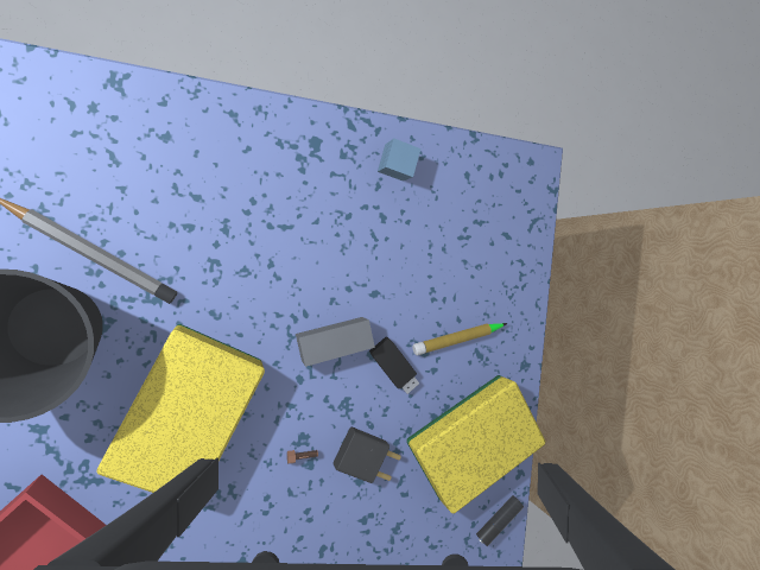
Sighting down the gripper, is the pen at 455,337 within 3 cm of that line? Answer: no
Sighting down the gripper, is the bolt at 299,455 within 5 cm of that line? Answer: no
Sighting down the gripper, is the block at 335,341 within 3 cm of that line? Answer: no
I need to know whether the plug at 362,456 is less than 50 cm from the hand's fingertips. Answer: yes
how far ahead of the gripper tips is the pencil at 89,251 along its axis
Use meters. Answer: about 0.200 m
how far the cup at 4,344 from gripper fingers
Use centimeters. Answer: about 31.7 cm
